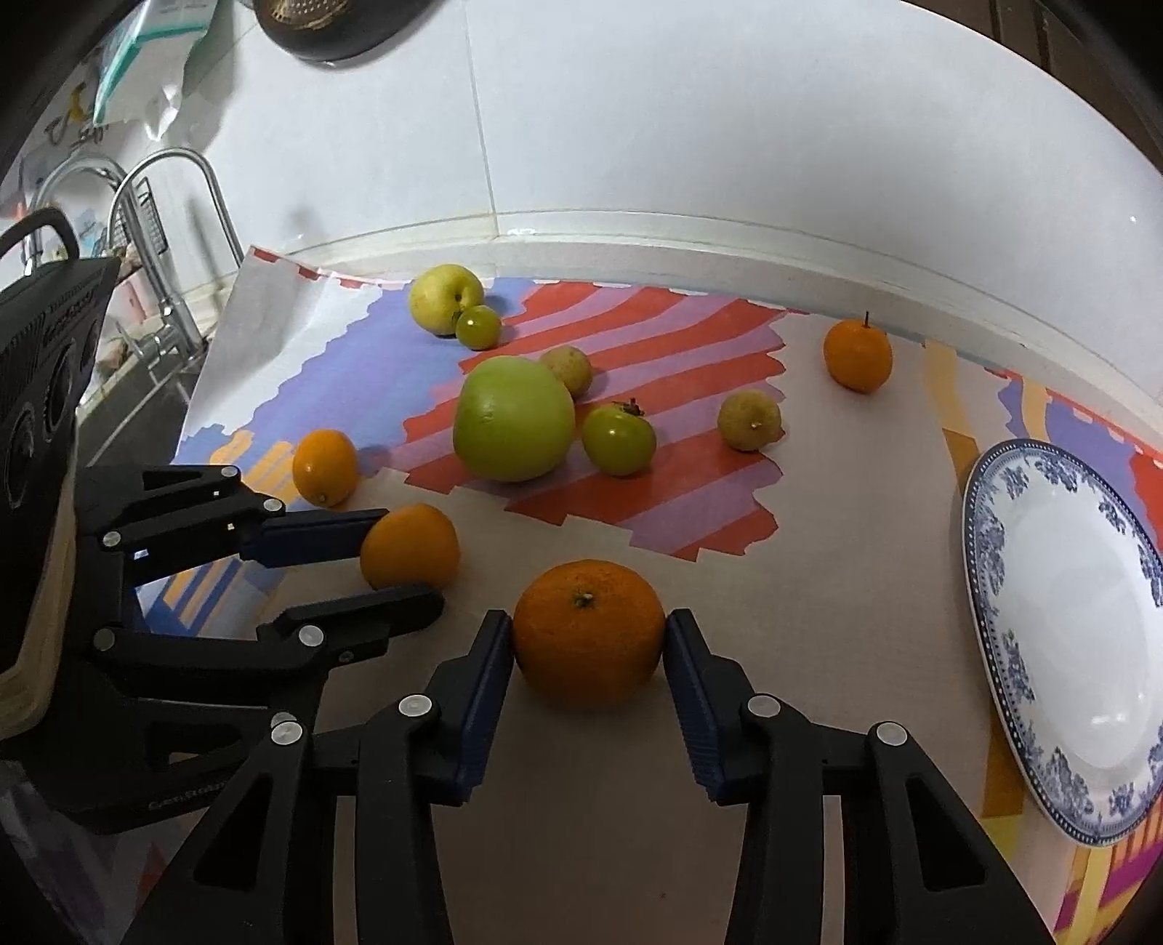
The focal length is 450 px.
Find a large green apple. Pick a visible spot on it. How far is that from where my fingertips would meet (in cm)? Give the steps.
Where the fingertips would meet: at (591, 624), depth ≈ 12.9 cm
Large green apple: at (514, 411), depth ≈ 15.3 cm
Ahead = object depth - fingertip depth = 15.3 - 12.9 = 2.4 cm
Right of the fingertips ≈ -2.6 cm
Down from the fingertips ≈ -6.7 cm
Total distance = √(ahead² + right² + down²) = √(2.4² + (-2.6)² + (-6.7)²) = 7.6 cm
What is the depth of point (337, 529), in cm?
13.5
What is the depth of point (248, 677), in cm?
7.6
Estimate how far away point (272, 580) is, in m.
0.16
